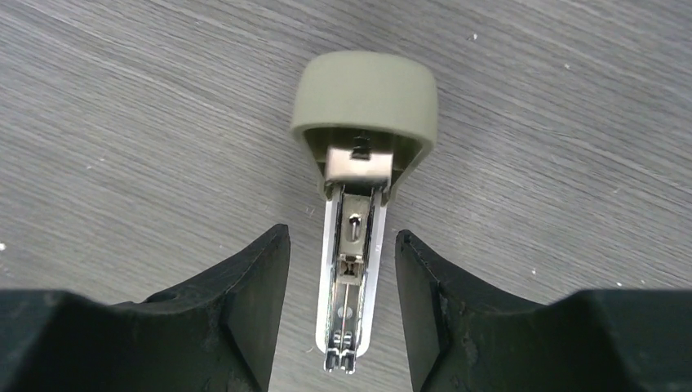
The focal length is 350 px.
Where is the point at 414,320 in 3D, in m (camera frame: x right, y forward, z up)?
(0.020, 0.105, -0.037)

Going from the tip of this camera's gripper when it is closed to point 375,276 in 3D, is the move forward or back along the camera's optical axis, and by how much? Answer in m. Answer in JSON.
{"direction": "forward", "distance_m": 0.029}

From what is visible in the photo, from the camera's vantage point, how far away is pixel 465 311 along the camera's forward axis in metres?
0.06

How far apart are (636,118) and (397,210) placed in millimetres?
120

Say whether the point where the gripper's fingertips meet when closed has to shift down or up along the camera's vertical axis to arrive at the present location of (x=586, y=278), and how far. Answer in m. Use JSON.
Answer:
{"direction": "down", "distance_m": 0.026}

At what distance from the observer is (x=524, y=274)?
18.6cm

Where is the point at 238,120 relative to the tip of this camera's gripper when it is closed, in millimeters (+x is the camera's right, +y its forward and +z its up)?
(-52, 26, 55)

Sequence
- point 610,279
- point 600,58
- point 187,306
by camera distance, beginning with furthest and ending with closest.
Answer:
point 610,279
point 600,58
point 187,306

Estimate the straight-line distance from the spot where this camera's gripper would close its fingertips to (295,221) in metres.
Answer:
0.04

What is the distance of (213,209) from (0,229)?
0.13 metres

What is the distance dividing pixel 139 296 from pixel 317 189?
124 millimetres

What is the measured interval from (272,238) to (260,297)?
0.101 feet

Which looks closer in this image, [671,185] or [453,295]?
[453,295]

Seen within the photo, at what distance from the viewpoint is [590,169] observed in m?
0.17

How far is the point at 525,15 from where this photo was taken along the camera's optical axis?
0.516 ft

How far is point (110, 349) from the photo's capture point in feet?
0.14

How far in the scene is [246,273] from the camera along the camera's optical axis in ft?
0.31

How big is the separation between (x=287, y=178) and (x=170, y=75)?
0.08 meters

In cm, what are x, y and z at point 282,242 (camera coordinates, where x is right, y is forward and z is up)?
(-2.4, 13.1, -1.7)

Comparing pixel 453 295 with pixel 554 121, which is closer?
pixel 453 295

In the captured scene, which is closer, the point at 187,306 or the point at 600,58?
the point at 187,306

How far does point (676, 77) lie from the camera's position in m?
0.16

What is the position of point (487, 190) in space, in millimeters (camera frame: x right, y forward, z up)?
(70, 177, 3)

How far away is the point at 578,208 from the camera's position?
0.18 m

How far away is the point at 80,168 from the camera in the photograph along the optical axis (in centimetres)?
18.7

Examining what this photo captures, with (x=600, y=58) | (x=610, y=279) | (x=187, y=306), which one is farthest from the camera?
(x=610, y=279)

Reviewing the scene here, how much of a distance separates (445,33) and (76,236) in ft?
0.73
